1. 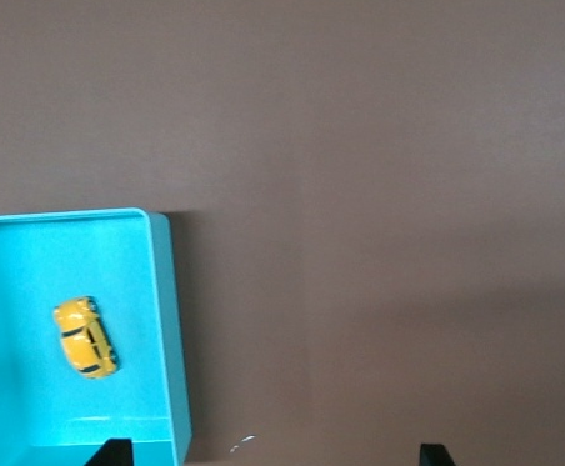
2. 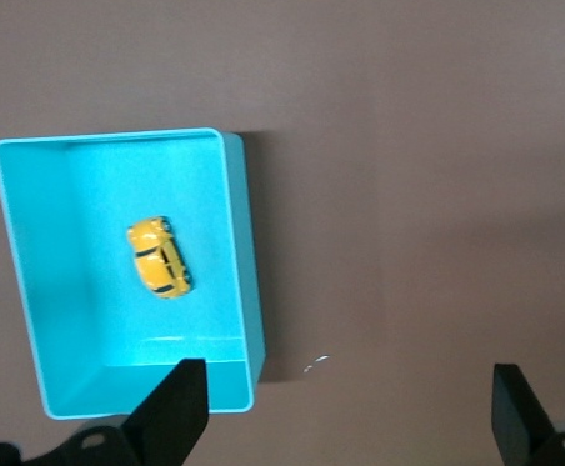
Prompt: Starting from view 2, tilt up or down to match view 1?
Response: Up.

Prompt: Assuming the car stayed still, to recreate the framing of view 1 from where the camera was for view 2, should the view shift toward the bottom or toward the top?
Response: Toward the top.

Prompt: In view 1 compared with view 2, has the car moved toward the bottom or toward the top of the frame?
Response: Toward the bottom.

